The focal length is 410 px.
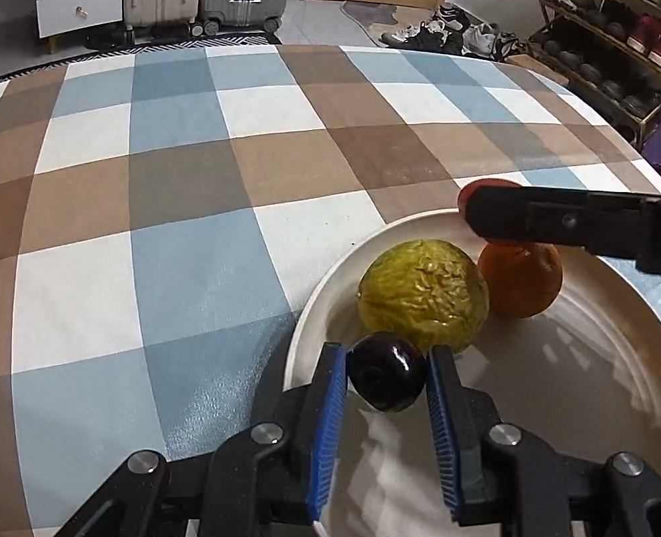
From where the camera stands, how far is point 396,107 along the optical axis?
353 millimetres

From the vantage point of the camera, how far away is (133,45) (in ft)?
4.51

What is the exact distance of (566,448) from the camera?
0.17 meters

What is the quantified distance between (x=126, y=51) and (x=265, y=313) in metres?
1.66

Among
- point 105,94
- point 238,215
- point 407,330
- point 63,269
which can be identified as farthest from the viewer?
point 105,94

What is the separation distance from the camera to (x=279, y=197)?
25.2 cm

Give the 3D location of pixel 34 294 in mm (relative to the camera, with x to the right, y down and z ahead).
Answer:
(-162, 16, 180)

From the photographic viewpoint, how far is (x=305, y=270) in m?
0.22

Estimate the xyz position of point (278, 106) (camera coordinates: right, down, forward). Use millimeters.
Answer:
(-45, -132, 318)

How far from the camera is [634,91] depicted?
1.31 metres

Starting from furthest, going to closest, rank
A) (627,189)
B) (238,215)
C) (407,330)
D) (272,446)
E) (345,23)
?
(345,23) → (627,189) → (238,215) → (407,330) → (272,446)

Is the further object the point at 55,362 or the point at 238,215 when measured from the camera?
the point at 238,215

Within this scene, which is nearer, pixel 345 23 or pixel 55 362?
pixel 55 362

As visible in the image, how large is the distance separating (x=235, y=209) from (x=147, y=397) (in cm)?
12.3

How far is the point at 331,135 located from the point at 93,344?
0.733 ft

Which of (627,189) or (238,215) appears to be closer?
(238,215)

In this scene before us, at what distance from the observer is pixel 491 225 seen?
165 millimetres

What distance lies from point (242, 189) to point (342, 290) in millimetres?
108

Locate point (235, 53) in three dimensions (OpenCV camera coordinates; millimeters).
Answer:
(-103, -216, 372)

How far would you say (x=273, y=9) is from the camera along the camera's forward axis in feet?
4.98

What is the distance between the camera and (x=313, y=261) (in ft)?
0.74

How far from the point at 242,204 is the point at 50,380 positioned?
15.0cm

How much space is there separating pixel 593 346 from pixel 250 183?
0.24 m
